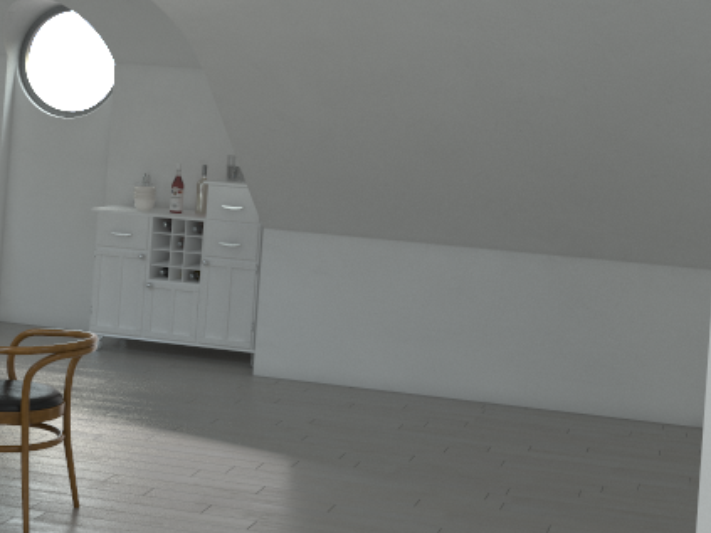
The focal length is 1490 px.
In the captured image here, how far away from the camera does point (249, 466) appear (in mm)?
7130

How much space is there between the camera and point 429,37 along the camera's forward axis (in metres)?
7.28

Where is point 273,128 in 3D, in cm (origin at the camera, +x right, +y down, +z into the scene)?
(-46, -77, 826)

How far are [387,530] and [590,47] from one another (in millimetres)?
2485

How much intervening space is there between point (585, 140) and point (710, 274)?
4.53 feet

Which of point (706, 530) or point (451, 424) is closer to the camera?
point (706, 530)

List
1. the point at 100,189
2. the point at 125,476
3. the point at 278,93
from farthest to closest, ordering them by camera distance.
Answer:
1. the point at 100,189
2. the point at 278,93
3. the point at 125,476

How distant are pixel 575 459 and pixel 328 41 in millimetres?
2463

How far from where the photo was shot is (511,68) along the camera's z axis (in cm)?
735

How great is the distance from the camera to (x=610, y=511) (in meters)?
6.77

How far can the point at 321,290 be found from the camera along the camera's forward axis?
918 centimetres

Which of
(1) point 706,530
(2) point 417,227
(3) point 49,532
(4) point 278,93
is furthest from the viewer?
(2) point 417,227

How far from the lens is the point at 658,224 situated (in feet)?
27.2

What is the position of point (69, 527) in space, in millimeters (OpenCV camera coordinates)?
(-1118, 1010, 6013)

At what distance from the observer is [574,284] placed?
880cm

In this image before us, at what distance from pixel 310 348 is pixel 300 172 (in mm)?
1225

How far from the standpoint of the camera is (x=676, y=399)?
8.73 meters

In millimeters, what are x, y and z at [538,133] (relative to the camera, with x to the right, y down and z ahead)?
(962, -696, 7789)

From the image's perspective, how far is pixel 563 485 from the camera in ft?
23.6

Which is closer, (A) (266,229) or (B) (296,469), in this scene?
(B) (296,469)

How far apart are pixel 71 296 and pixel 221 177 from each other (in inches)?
56.3

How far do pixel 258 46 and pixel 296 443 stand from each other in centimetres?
202

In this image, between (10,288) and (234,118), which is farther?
(10,288)
